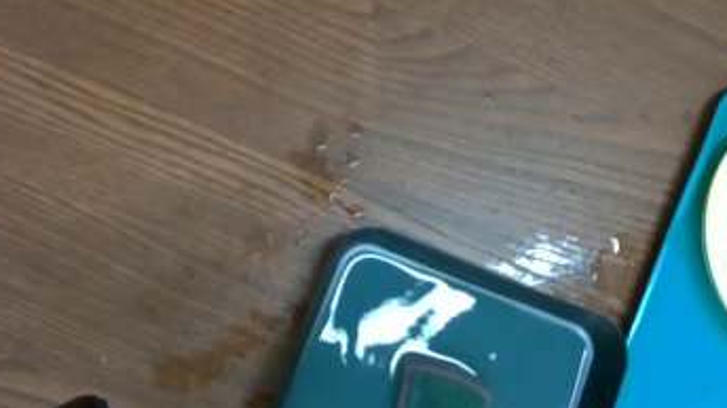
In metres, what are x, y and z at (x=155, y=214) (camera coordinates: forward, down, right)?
(0.422, 0.006, -0.121)

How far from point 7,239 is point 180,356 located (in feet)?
0.384

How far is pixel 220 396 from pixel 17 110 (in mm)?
204

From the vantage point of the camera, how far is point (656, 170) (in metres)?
0.451

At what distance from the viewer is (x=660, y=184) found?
450 millimetres

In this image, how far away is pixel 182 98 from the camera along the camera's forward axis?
1.423ft

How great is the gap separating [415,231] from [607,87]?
169 mm

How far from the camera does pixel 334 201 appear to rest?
1.416 ft

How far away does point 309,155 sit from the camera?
43.5 centimetres

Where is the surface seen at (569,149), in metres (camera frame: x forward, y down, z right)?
(0.449, -0.037, 0.139)

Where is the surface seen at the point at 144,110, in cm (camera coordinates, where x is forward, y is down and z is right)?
(43.1, -5.6, -12.9)

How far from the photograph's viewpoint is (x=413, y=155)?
17.31 inches

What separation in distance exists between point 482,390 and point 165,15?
0.302m

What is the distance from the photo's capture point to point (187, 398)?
409 millimetres

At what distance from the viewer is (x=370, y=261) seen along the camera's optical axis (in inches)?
16.64

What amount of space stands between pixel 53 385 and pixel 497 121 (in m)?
0.305

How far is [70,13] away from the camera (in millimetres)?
436

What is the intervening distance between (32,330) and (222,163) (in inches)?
5.47
